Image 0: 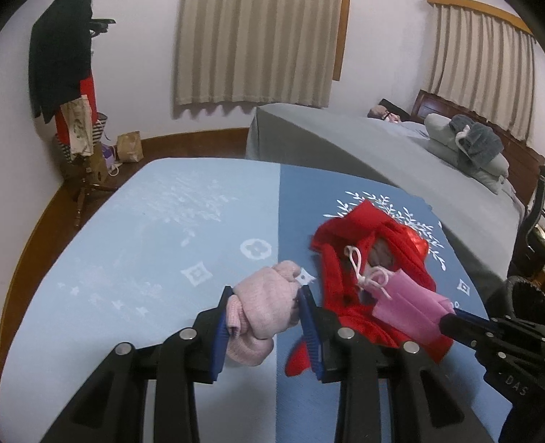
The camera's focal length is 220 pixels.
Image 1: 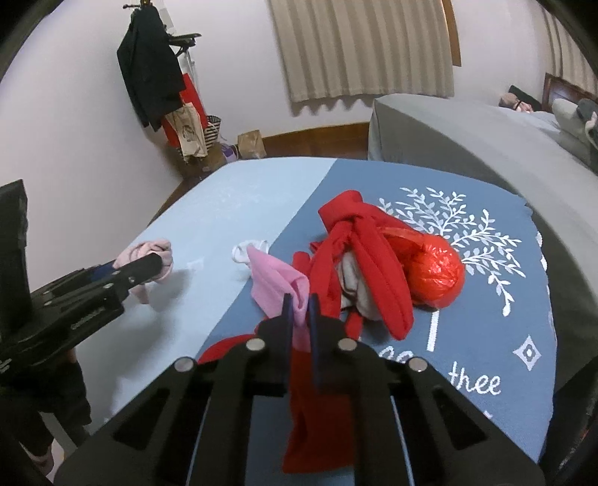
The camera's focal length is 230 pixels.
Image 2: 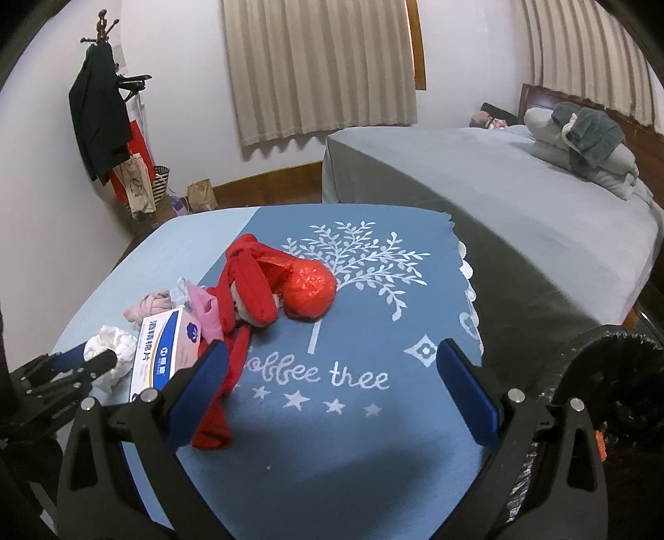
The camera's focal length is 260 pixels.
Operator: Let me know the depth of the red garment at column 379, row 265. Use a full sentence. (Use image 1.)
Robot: The red garment at column 379, row 265 appears at a camera distance of 0.133m.
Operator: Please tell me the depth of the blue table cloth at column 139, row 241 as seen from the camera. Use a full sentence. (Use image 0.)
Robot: The scene depth at the blue table cloth at column 139, row 241 is 0.223m.
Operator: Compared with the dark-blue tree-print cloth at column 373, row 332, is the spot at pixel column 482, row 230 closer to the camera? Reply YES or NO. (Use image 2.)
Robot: NO
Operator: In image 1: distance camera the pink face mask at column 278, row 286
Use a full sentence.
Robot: The scene depth at the pink face mask at column 278, row 286 is 0.137m.
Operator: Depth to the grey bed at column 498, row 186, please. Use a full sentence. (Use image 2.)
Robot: The distance between the lens and the grey bed at column 498, row 186 is 0.578m.
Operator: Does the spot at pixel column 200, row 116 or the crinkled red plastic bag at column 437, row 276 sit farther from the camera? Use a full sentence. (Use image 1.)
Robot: Of the spot at pixel column 200, row 116 and the crinkled red plastic bag at column 437, row 276, the more remote from the camera is the spot at pixel column 200, row 116.
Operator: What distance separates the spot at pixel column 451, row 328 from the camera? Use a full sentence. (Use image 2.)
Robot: From where the picture was taken, the spot at pixel column 451, row 328 is about 0.208m away.
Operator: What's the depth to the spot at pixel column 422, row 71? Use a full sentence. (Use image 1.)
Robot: From where the picture was taken, the spot at pixel column 422, row 71 is about 1.359m away.
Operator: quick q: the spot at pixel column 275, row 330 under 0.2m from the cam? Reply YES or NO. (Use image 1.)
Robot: YES
